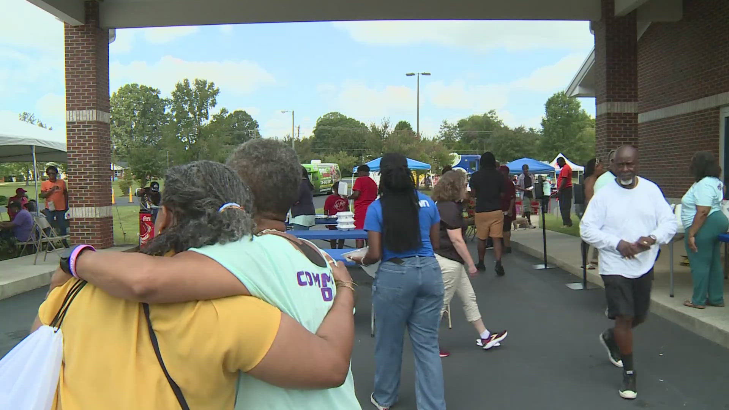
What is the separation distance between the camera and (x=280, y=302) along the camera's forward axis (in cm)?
148

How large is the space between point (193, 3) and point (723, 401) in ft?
37.8

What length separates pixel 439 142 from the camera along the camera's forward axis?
5184cm

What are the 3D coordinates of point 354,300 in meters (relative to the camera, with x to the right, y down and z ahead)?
(-0.03, 0.32, 1.84)

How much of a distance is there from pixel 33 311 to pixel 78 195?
4997 mm

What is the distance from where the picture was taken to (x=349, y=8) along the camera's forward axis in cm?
1188

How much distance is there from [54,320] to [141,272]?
0.99ft

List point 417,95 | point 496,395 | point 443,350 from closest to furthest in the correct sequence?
point 496,395
point 443,350
point 417,95

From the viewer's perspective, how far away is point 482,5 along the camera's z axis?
1183 centimetres

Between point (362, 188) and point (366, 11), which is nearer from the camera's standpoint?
point (362, 188)

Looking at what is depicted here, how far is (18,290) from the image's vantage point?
28.4ft

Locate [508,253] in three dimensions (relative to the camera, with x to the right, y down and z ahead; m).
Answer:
(3.07, 1.04, 11.84)

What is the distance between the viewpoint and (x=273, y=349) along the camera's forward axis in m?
1.39

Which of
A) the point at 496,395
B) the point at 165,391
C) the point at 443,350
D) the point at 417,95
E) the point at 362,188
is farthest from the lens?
the point at 417,95

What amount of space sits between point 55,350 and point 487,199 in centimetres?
838

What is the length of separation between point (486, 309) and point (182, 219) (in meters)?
6.06

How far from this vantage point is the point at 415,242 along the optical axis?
153 inches

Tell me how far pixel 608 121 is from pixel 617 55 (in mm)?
1346

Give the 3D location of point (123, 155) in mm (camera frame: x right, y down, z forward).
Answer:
(-29341, -5998, 67750)

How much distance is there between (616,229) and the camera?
14.1ft

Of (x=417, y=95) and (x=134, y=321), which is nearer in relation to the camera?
(x=134, y=321)

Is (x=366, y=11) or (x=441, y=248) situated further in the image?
(x=366, y=11)

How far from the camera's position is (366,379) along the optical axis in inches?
192
